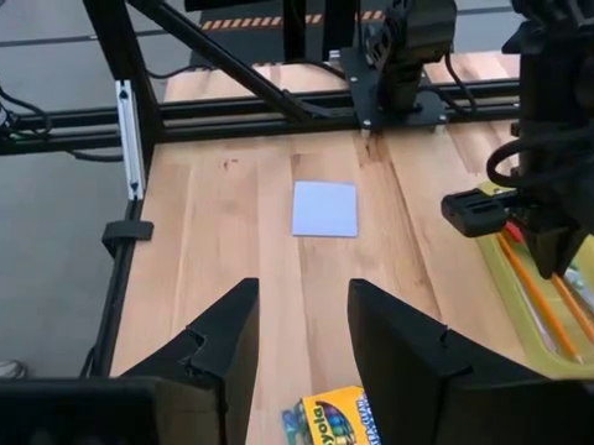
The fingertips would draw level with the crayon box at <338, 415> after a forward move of 164 mm.
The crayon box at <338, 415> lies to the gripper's right.
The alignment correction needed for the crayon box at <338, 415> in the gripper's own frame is 47 mm to the right and 215 mm down.
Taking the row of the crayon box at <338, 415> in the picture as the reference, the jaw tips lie above it.
